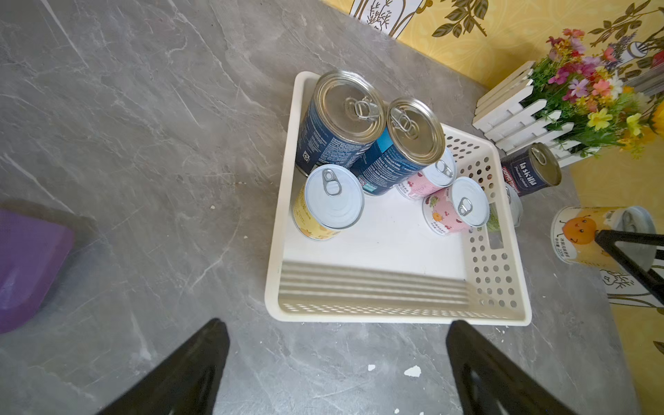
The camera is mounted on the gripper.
<question>What width must the gripper clear to close on the blue can @ column 342, row 124? (Unit: cm)</question>
<answer>7.9 centimeters</answer>
<question>The white basket @ column 388, row 273 or the yellow-orange label @ column 314, row 231: which one is nearer the camera?</question>
<answer>The yellow-orange label</answer>
<question>How far is the blue can @ column 342, row 124 from where the picture was taken? (Unit: cm)</question>
<answer>24.2 centimeters</answer>
